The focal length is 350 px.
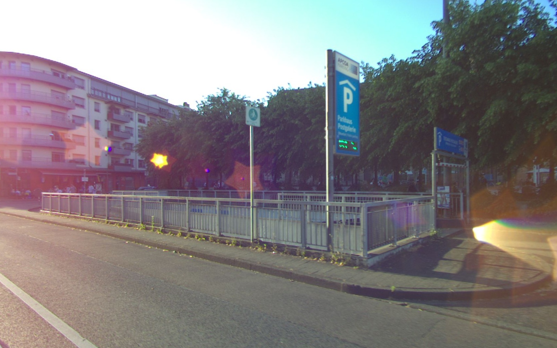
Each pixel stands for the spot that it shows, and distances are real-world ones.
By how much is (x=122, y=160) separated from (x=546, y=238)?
62.1 meters

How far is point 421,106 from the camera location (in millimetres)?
14277

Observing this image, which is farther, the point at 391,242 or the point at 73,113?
the point at 73,113

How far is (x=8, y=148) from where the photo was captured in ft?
146

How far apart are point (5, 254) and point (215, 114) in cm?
1949

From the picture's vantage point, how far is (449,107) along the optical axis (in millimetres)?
13023

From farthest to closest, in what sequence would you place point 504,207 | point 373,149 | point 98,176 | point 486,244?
point 98,176 → point 373,149 → point 504,207 → point 486,244

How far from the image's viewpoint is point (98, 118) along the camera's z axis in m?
55.8

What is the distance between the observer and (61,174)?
4862 centimetres

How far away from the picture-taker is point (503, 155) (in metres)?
12.6

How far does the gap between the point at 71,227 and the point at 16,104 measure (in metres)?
42.8

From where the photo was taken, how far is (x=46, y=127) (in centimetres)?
4601

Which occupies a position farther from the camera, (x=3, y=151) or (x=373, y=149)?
(x=3, y=151)

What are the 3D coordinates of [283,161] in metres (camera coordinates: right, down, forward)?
(0.35, -0.77, 21.89)

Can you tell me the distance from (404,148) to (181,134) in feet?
56.8

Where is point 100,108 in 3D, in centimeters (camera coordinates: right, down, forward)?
(-2893, -1027, 5639)

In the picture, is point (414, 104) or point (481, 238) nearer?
point (481, 238)

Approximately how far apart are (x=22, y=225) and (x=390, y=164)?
16.3m

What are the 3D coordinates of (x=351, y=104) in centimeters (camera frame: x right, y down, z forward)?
(154, -142, 736)

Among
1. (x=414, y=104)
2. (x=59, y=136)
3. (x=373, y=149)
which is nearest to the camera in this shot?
(x=414, y=104)

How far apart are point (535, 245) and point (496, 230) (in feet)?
10.5

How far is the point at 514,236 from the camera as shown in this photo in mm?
9702

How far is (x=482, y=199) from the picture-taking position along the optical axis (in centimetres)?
1336
